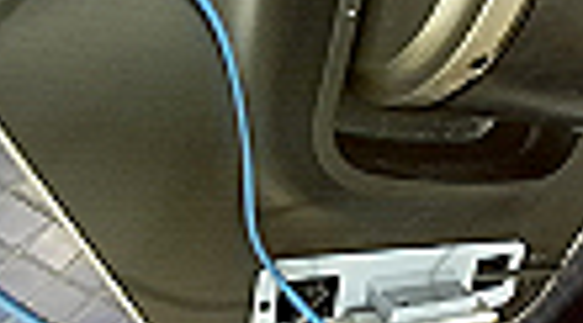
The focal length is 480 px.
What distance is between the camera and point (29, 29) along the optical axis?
18.4cm

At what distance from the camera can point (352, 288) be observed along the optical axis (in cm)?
27.7

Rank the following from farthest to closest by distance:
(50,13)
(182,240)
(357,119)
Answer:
(357,119) > (182,240) > (50,13)

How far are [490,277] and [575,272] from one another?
91.9 centimetres

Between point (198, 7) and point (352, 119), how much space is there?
0.124 meters

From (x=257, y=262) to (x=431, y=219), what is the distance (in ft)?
0.384

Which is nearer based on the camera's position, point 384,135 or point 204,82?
point 204,82

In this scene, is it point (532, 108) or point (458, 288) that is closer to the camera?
point (532, 108)

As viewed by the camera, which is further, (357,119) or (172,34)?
(357,119)

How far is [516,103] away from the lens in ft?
0.675

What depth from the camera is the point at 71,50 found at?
0.629 feet

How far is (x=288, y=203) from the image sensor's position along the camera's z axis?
0.245 m

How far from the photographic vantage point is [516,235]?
33.5cm

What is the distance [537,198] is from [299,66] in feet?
0.743

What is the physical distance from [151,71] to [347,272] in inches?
5.95

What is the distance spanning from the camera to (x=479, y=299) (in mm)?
298

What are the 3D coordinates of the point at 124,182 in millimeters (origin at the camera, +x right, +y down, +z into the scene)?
(-70, 9, 211)

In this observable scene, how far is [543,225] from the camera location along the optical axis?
347mm

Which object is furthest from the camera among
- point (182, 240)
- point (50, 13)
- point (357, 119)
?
point (357, 119)

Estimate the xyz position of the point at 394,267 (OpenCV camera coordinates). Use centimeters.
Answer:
(6.4, 6.6, 28.7)

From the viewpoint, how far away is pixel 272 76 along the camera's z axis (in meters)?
0.222

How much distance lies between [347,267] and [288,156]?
0.265 ft

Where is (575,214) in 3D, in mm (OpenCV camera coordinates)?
(231, 43, 362)
